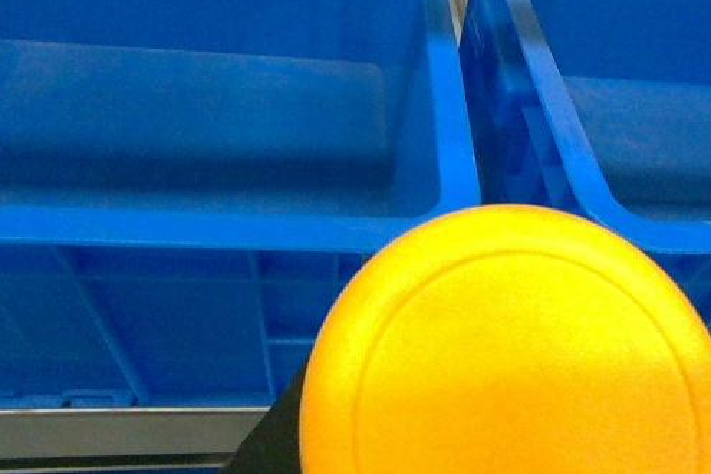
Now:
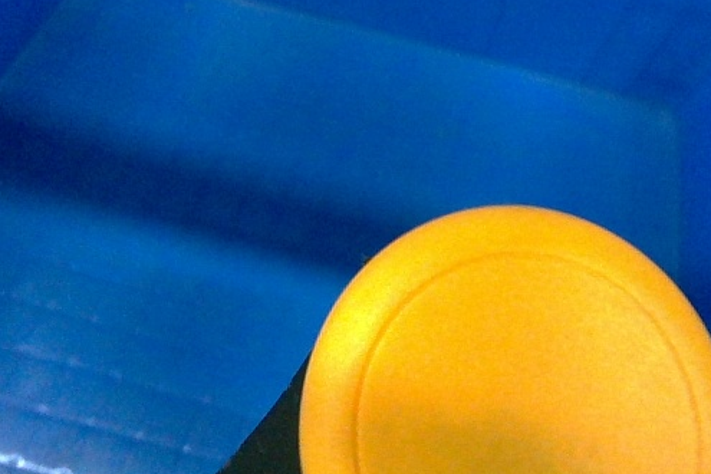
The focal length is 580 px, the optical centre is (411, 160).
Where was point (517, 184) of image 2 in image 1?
[270, 124]
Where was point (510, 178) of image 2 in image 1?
[264, 121]
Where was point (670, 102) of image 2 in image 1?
[370, 57]
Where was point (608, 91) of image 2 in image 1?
[328, 58]
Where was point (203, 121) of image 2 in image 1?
[16, 120]
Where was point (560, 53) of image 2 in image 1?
[285, 34]
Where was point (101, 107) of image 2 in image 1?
out of view
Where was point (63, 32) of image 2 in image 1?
out of view
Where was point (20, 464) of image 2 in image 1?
out of view
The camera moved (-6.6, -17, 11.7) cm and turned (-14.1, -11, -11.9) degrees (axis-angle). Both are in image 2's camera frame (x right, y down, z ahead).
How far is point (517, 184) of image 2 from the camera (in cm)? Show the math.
In image 1: (270, 124)
Lens distortion: small
Corrected for the turn = (270, 124) rotated by (14.1, 11, 11.9) degrees = (405, -39)
Parallax in y = -39 - 184 = -223 px
Pixels from centre = -39 - 160 = -199 px
Depth = (focal length · move down - pixels from centre · move ahead) / parallax = (580 · (-17) - (-199) · 11.7) / (-223) = (-9860 - (-2328.3)) / (-223) = -7531.7 / (-223) = 33.8 cm
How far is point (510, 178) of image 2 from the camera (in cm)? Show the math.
In image 1: (264, 121)
Lens distortion: small
Corrected for the turn = (264, 121) rotated by (14.1, 11, 11.9) degrees = (400, -43)
Parallax in y = -43 - 178 = -221 px
Pixels from centre = -43 - 160 = -203 px
Depth = (focal length · move down - pixels from centre · move ahead) / parallax = (580 · (-17) - (-203) · 11.7) / (-221) = (-9860 - (-2375.1)) / (-221) = -7484.9 / (-221) = 33.9 cm
